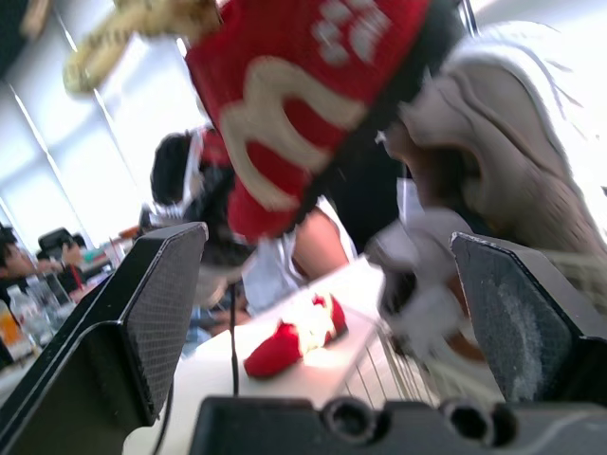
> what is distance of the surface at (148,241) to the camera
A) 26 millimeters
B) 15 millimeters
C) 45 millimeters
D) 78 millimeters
D) 78 millimeters
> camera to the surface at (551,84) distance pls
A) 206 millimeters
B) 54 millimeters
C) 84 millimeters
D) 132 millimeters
A) 206 millimeters
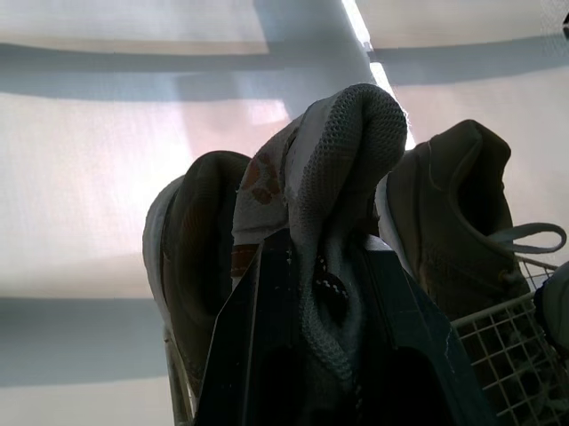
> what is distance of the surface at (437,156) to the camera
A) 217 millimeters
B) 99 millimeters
A) 217 millimeters
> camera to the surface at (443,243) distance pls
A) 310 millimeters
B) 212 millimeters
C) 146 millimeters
B) 212 millimeters
